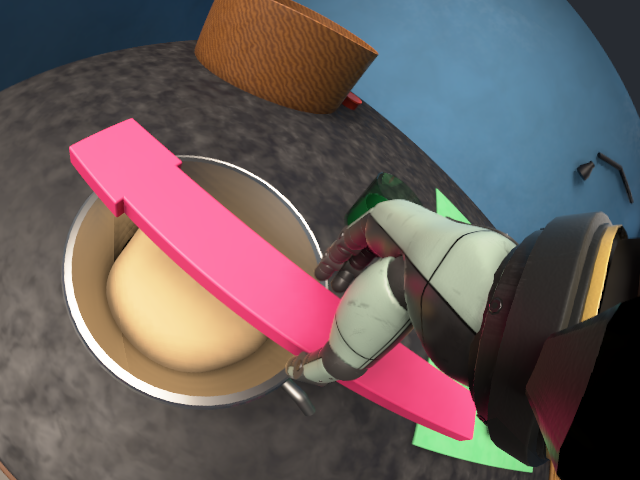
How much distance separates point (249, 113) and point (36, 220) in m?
0.585

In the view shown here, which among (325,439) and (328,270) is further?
(325,439)

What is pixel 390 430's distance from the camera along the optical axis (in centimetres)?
35.9

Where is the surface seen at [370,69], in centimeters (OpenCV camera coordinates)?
(35.9, -121.1, 156.8)

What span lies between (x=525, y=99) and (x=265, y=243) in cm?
205.2

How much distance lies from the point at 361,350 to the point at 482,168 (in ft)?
6.840

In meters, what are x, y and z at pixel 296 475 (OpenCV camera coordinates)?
(-0.032, 0.317, 0.252)

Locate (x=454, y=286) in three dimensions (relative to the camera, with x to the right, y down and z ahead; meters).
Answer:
(0.034, 0.012, 0.060)

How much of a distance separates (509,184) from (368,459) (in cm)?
209.2

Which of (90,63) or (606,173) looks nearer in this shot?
(90,63)

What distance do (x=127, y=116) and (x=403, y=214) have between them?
611 millimetres

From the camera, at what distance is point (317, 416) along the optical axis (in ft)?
1.054

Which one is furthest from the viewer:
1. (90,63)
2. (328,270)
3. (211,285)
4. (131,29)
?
(131,29)

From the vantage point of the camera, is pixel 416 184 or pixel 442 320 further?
pixel 416 184

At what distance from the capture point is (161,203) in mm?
160

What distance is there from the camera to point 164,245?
15.3cm

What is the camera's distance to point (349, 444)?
1.029ft

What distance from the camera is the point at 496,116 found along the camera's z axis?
1.413 m

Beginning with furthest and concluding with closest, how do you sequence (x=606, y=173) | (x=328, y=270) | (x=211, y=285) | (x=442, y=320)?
1. (x=606, y=173)
2. (x=328, y=270)
3. (x=211, y=285)
4. (x=442, y=320)

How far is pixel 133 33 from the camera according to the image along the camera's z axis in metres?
1.045

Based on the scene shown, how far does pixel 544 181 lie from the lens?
149.1 centimetres

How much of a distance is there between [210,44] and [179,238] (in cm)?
84.6

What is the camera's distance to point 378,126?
1.187 metres
